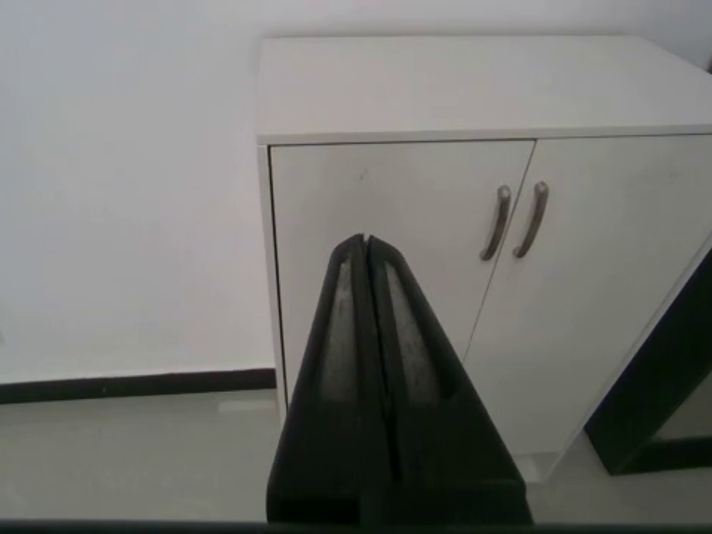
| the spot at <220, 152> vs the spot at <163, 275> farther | the spot at <163, 275> |
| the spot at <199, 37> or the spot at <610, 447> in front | the spot at <199, 37> |
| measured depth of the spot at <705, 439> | 1048 mm |
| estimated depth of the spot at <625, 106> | 508 mm |
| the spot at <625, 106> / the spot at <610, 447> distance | 777 mm |
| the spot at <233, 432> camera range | 1038 mm |
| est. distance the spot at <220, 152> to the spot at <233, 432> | 621 mm |
